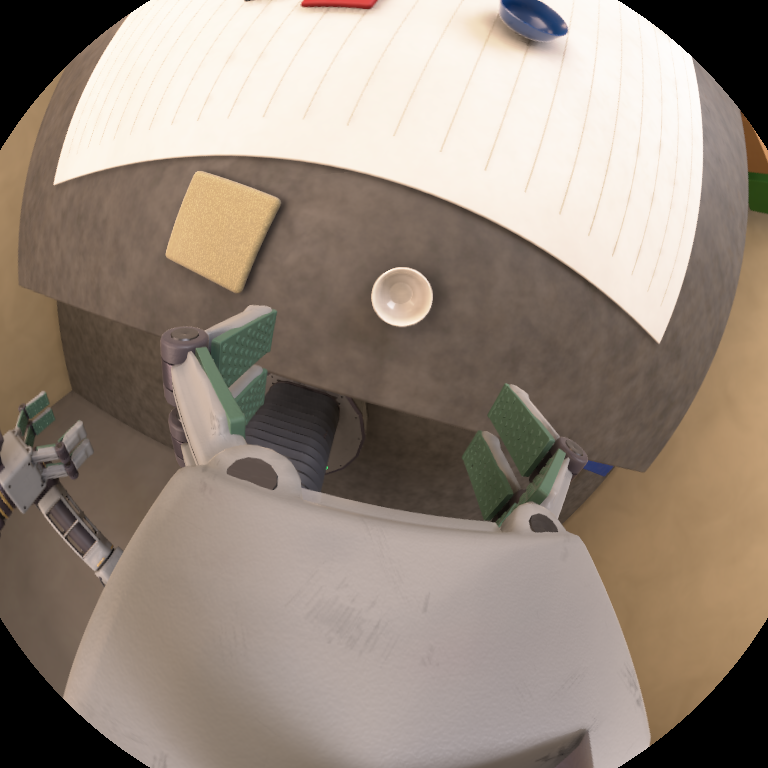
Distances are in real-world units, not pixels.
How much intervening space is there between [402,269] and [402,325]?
0.247 ft

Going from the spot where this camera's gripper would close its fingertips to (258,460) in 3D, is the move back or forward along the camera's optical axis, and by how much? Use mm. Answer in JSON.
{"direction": "back", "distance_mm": 90}

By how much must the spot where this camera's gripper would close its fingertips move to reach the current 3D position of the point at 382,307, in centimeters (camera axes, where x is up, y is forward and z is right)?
(11.1, 24.0, -0.1)

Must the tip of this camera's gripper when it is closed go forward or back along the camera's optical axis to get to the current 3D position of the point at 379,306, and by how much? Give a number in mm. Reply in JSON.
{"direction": "forward", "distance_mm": 231}

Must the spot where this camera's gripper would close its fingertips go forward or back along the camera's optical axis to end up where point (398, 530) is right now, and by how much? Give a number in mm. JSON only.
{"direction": "back", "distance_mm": 94}

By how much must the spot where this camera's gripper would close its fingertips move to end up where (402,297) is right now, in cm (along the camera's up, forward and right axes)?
(12.9, 24.7, 2.8)

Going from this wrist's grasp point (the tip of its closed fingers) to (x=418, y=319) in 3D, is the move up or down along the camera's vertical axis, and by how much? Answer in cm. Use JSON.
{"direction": "up", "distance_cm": 9.1}

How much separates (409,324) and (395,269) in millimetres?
76

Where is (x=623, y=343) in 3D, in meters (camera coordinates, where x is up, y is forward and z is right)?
(0.083, 0.400, 0.494)

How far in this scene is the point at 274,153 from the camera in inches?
10.54

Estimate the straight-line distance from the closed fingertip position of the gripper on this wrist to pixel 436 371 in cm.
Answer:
32.2

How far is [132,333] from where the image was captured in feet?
3.851

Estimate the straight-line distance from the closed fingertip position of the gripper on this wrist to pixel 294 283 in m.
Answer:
0.317

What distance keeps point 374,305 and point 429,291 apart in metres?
0.074

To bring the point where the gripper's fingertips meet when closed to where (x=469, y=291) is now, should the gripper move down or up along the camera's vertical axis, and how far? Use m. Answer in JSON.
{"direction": "up", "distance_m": 0.143}

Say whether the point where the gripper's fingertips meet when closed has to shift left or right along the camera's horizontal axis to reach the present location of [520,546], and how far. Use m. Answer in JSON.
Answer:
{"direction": "right", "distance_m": 0.025}

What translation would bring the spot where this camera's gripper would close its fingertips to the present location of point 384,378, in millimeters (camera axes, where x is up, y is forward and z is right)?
(13, 316, 2)

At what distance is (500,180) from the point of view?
0.286 meters

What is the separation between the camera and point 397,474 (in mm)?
1620

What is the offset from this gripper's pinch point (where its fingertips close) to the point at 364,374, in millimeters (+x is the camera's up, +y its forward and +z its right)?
(20, 313, -31)
